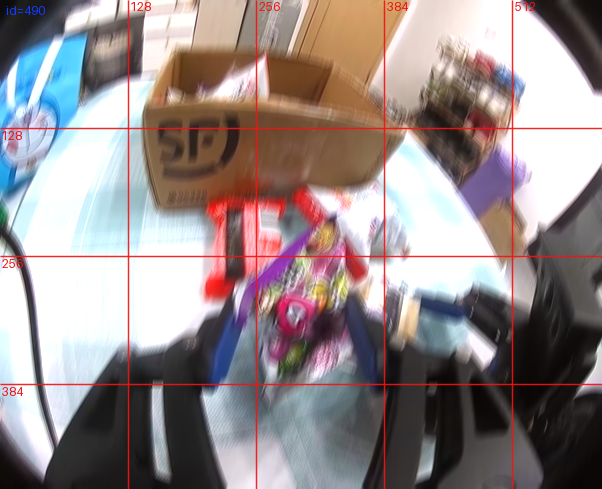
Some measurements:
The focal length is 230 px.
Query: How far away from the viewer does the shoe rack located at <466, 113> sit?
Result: 116.8cm from the camera.
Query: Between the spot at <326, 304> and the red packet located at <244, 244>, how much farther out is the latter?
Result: My estimate is 5.6cm.
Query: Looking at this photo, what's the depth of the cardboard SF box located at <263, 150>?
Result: About 16.4cm from the camera.
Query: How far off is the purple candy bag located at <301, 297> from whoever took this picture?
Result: The purple candy bag located at <301, 297> sits about 10.6cm away.
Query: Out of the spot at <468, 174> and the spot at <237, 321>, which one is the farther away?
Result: The spot at <468, 174>, it's more distant.
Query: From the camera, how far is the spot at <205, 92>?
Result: 21.7cm or so.
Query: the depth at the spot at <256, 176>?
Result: It's 18.7cm away.
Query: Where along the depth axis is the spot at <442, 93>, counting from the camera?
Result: 129.1cm or so.
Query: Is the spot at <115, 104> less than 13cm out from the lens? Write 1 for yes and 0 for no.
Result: 0
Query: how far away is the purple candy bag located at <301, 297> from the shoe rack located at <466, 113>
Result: About 189.7cm apart.
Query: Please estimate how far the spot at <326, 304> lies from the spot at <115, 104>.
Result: 45.8cm
